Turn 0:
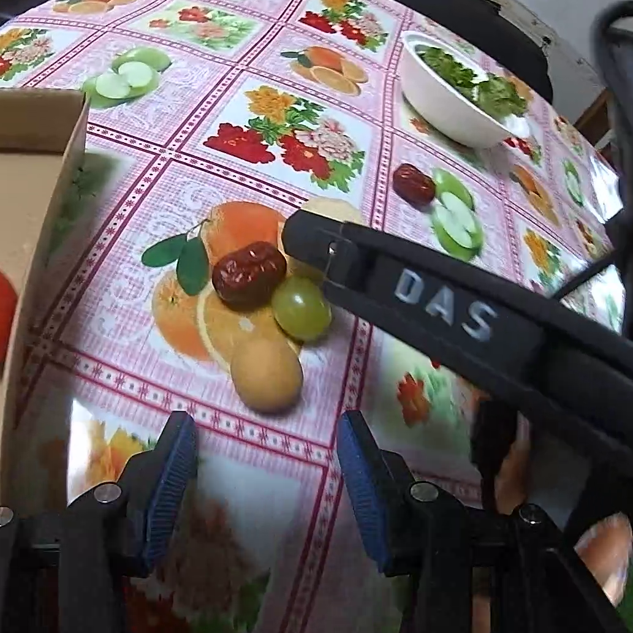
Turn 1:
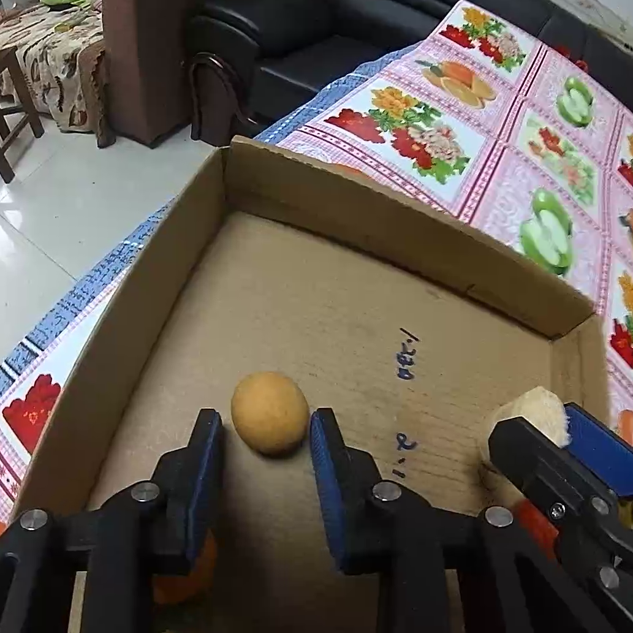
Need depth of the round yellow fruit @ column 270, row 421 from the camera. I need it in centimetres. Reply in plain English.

Depth: 11 cm.

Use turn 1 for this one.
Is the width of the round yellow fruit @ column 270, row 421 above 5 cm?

No.

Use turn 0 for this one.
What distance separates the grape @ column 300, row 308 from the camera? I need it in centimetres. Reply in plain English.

15 cm or so.

